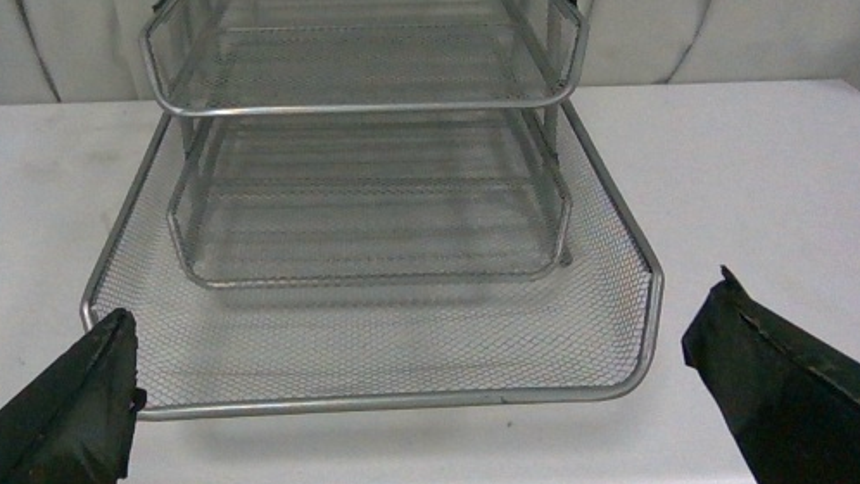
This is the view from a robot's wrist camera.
How much space is there between your fingertips and the rack near (x=368, y=106)? A rough figure will do. About 11 inches
